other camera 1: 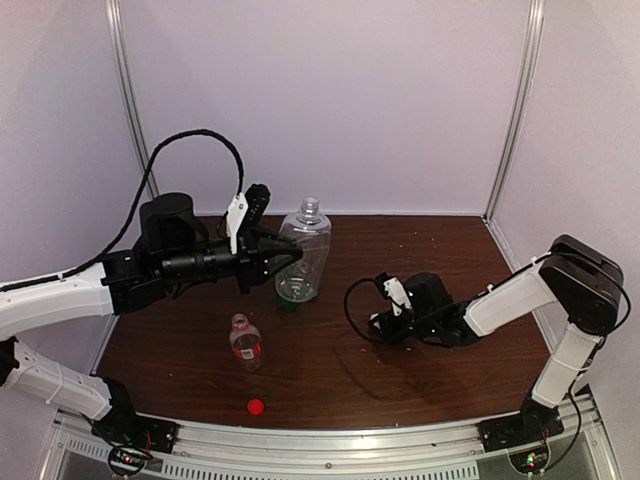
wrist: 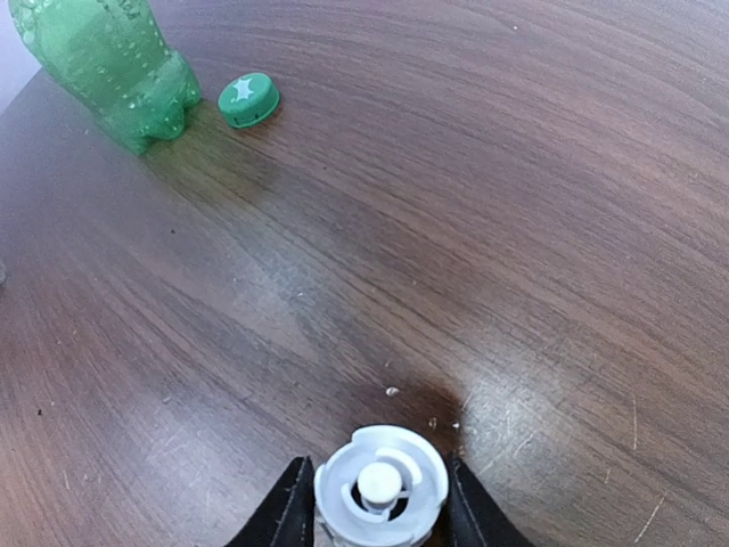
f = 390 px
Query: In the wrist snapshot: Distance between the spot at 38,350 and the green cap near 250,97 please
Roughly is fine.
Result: 174mm
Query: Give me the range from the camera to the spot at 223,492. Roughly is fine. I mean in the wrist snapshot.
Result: 108mm
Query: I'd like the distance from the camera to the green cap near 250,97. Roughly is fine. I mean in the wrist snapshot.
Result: 167mm
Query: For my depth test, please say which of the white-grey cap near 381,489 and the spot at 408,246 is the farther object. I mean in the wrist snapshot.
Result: The spot at 408,246
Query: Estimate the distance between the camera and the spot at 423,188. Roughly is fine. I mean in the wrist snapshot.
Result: 140mm
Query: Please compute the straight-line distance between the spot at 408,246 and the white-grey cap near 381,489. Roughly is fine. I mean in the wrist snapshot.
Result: 79mm
